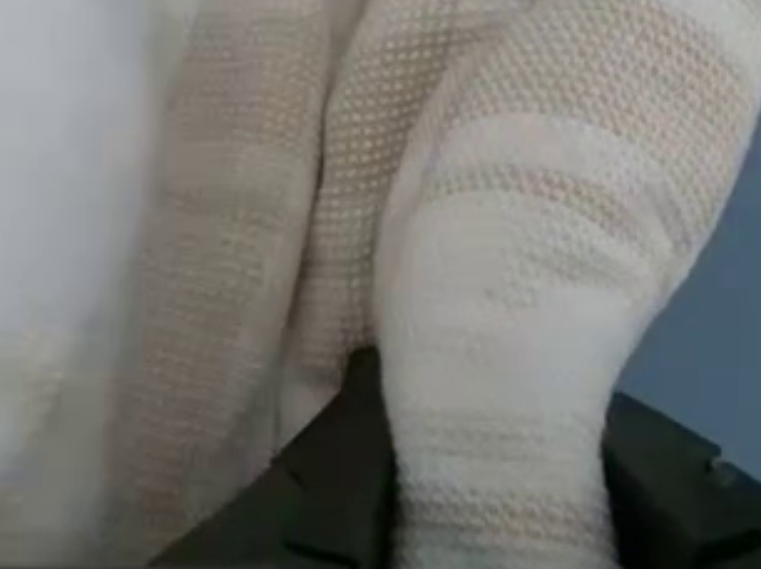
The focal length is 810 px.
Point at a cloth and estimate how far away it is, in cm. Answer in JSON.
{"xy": [448, 180], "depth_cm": 9.2}
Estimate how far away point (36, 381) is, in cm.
10.3
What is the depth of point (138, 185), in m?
0.117
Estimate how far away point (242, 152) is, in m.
0.118
